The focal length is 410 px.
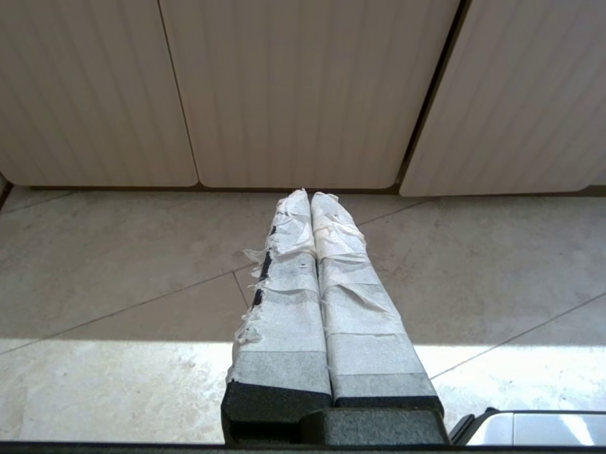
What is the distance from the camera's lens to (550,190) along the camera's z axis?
0.963 m

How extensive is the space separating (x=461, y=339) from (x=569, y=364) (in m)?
0.192

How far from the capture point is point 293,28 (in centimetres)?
61.9

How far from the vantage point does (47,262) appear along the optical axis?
2.734 ft

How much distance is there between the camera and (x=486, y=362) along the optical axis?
770 mm

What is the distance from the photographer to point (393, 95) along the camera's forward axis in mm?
731

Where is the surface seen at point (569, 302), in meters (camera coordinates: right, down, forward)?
(0.534, 0.153, 0.852)

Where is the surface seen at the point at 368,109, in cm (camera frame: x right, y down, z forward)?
(11.7, -21.1, 75.3)

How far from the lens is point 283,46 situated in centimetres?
64.3

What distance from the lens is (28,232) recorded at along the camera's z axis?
87.6 centimetres

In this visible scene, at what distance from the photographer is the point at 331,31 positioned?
0.626 meters

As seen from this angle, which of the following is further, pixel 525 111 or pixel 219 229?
pixel 219 229

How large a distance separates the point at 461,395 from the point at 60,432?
68.9 centimetres

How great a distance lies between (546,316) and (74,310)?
3.050 ft

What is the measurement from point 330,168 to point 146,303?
47.0cm

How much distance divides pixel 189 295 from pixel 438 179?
589 mm

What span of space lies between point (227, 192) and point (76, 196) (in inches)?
14.23

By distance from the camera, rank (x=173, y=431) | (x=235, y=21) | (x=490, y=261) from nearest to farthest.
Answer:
(x=235, y=21) → (x=173, y=431) → (x=490, y=261)

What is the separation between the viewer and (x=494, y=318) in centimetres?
82.4

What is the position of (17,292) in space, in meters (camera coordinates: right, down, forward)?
(-0.577, 0.134, 0.788)

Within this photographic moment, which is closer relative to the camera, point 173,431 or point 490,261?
point 173,431

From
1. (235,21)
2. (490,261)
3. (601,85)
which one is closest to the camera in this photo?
(235,21)

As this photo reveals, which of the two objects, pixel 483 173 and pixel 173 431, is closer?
pixel 173 431
